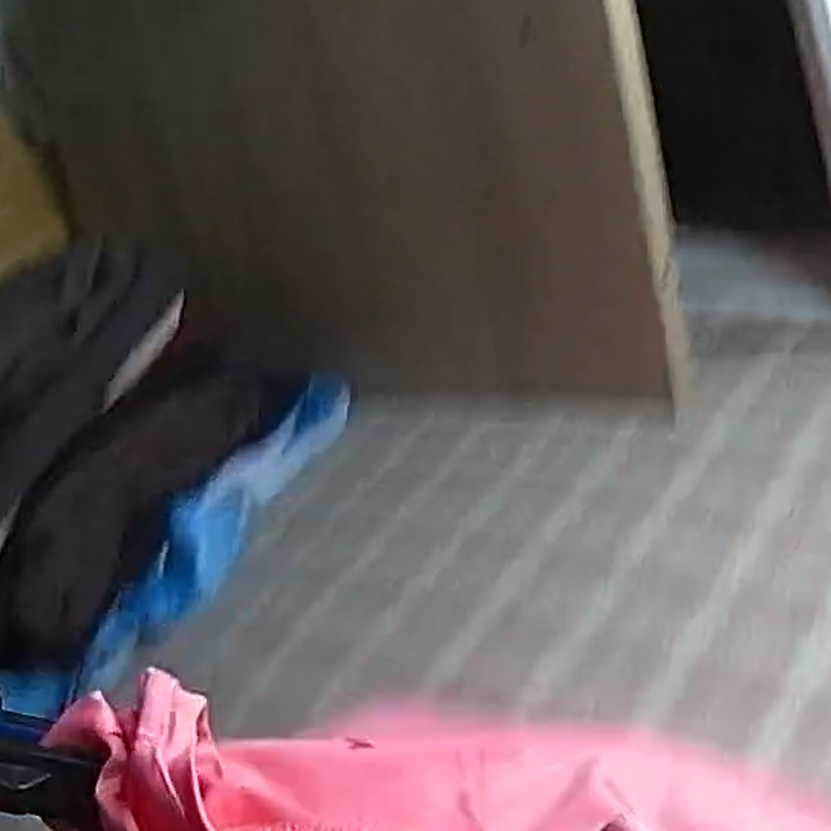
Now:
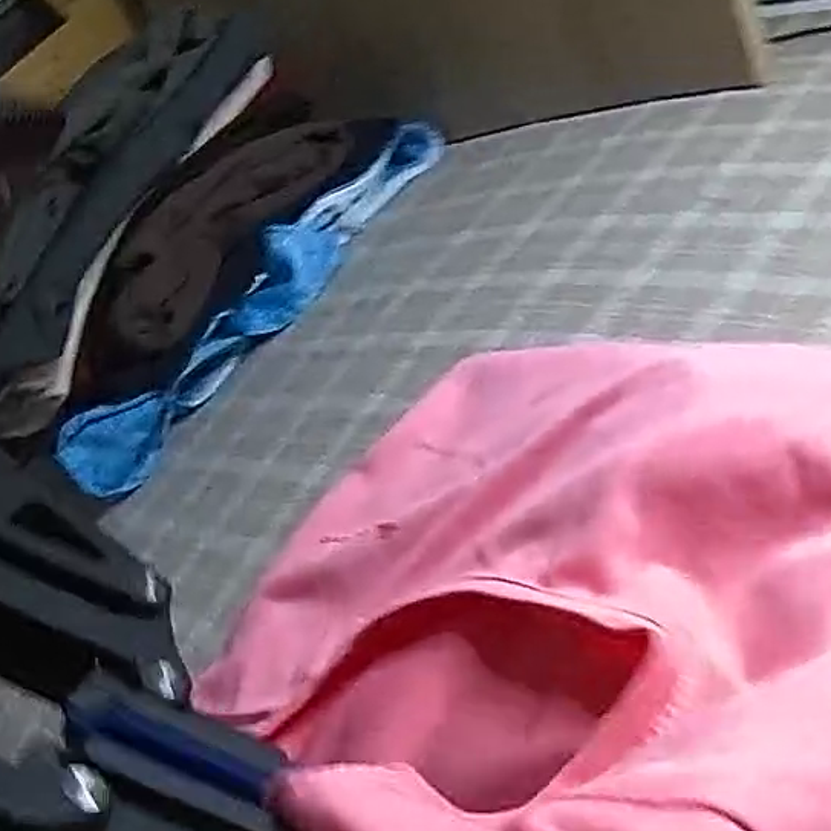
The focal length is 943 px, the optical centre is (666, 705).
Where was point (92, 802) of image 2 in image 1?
moved
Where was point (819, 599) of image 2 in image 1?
out of view
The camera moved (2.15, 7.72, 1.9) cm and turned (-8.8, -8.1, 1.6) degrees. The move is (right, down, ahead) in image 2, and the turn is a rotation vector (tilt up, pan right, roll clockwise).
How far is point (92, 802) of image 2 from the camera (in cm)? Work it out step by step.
Same point in image 1: it moved, so can't triangulate
Depth ≈ 14.4 cm
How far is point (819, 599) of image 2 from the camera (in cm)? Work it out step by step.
Same point in image 1: out of view, so can't triangulate
Depth ≈ 21.9 cm
